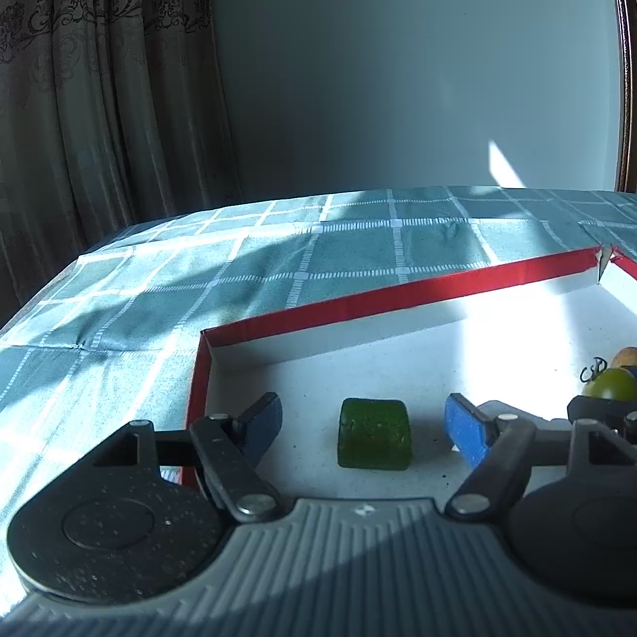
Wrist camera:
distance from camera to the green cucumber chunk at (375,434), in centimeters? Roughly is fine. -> Looks like 15cm.
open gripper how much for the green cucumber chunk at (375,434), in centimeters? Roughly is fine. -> About 3cm.
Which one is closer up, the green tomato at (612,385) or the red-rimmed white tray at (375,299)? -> That's the green tomato.
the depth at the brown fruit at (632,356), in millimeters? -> The camera is 171mm from the brown fruit at (632,356).
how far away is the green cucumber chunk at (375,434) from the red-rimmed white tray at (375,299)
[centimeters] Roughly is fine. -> Around 10cm.
